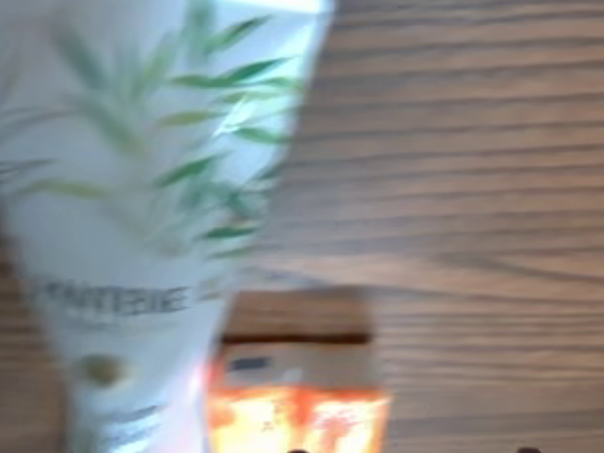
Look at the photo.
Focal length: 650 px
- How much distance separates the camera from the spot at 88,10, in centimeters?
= 13.0
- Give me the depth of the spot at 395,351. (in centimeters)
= 21.3
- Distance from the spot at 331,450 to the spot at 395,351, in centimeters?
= 4.0
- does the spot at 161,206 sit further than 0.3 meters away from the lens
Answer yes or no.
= no
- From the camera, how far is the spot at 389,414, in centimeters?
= 22.9
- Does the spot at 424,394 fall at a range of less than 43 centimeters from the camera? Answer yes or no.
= yes
